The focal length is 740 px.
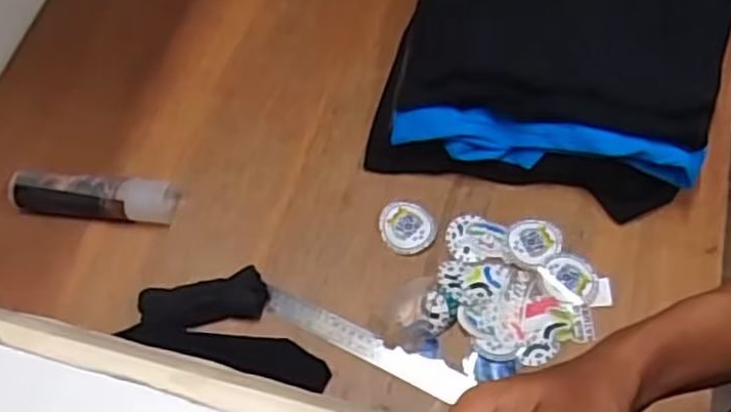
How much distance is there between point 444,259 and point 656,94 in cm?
28.3

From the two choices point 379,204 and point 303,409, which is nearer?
point 303,409

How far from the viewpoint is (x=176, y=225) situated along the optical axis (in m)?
0.838

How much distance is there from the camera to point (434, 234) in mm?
798

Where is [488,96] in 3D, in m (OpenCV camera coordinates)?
(0.130, -0.114, 0.774)

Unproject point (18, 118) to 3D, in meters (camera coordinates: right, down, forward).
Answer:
(-0.427, -0.108, 0.945)

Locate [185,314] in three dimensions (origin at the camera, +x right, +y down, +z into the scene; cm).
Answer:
(-18.6, 11.3, 78.0)

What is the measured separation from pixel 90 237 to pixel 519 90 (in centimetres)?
50.4

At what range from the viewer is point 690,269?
76.2 centimetres

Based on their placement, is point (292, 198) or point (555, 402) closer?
point (555, 402)

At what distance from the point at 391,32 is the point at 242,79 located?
196 millimetres

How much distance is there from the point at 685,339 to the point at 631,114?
41.1 cm

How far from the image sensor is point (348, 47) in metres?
0.951

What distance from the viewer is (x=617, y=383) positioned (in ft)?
1.178

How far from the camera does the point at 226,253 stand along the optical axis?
81.1 cm

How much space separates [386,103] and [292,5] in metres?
0.214

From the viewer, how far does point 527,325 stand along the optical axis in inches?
29.20

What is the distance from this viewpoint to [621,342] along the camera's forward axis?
38.1 centimetres

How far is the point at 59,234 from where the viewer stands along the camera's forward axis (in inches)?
34.19

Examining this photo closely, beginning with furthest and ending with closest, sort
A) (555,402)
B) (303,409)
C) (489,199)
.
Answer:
(489,199)
(303,409)
(555,402)

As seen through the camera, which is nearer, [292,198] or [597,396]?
[597,396]

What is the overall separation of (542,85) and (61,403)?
532 mm

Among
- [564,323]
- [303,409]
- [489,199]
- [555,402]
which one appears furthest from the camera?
[489,199]
